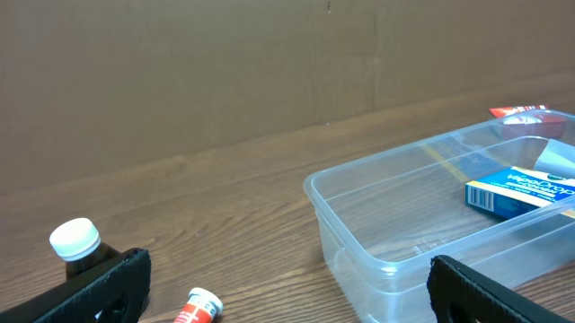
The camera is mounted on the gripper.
left/right distance from the fingertips to the blue box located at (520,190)
Measure in mm.
right: 253
How much reach is still needed along the approach axis to get level with the blue box, in mm?
200
